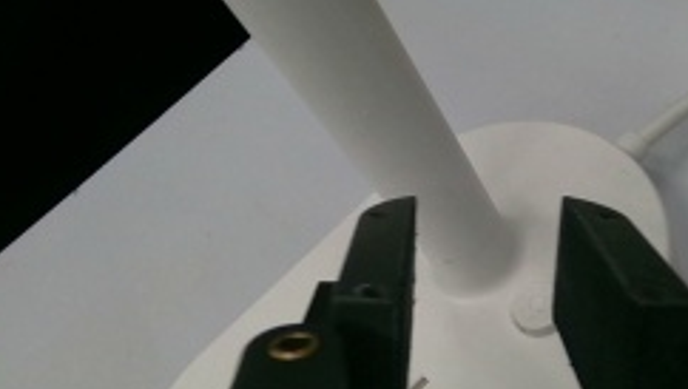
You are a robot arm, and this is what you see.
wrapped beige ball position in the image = Not in the image
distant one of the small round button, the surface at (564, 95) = surface at (564, 95)
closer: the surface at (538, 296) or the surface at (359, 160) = surface at (359, 160)
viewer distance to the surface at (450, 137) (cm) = 13.5
